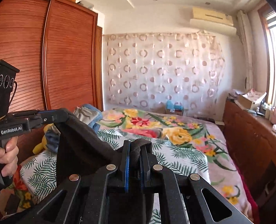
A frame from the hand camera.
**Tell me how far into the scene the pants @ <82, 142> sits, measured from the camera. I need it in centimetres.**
15.0

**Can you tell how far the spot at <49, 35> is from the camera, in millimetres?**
650

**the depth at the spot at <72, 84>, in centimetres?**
106.7

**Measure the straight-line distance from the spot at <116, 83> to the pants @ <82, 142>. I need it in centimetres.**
226.1

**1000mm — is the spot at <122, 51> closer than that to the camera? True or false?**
false

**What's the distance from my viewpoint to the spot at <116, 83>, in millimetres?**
2307

